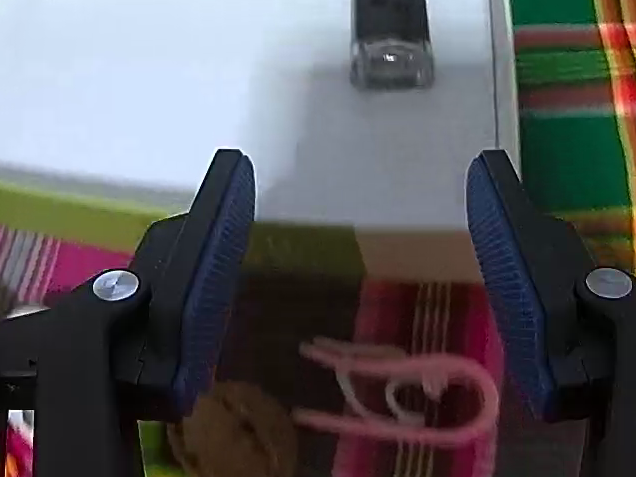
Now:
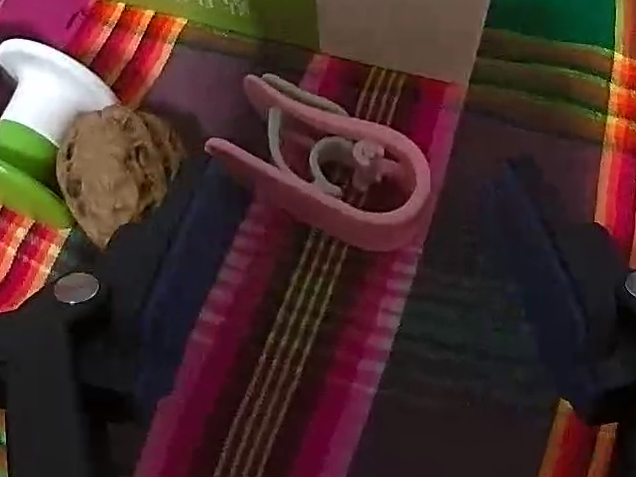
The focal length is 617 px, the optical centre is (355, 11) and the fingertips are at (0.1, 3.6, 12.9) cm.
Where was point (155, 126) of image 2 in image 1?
[251, 400]
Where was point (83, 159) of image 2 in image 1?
[193, 435]
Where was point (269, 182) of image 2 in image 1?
[356, 430]
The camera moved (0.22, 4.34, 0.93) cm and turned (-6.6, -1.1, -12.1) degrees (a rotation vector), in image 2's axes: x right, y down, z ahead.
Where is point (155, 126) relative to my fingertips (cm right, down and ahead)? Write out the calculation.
Same point in image 1: (251, 400)
Lens distortion: too large to triangulate
Depth ≈ 12.1 cm
Right of the camera ≈ -4.1 cm
Down from the camera ≈ 2.4 cm
From the fingertips = (right, down, depth) - fingertips = (-4.1, 2.4, 12.1) - (0.1, 3.6, 12.9) = (-4.2, -1.2, -0.8) cm
Would closing now pinch that exact spot? maybe
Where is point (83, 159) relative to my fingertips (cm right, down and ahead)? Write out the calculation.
Same point in image 1: (193, 435)
Lens distortion: too large to triangulate
Depth ≈ 11.2 cm
Right of the camera ≈ -5.4 cm
Down from the camera ≈ 2.9 cm
From the fingertips = (right, down, depth) - fingertips = (-5.4, 2.9, 11.2) - (0.1, 3.6, 12.9) = (-5.5, -0.7, -1.7) cm
Would closing now pinch that exact spot? no
